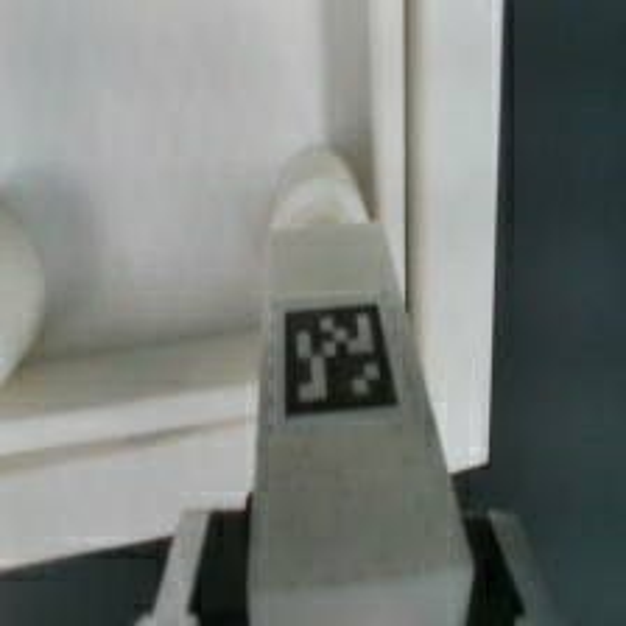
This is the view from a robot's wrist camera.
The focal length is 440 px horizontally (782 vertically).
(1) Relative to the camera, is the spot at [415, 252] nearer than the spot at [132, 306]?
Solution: yes
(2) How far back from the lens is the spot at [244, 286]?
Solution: 15.8 centimeters
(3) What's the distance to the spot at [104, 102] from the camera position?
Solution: 14.4 centimeters
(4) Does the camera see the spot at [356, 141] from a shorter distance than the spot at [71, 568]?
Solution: yes
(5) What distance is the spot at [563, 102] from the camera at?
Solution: 14.9 centimeters
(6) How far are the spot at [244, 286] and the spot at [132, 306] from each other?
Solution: 4.0 centimeters
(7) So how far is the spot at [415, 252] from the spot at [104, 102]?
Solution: 10.3 centimeters
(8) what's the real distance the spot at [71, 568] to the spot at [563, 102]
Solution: 21.1 centimeters
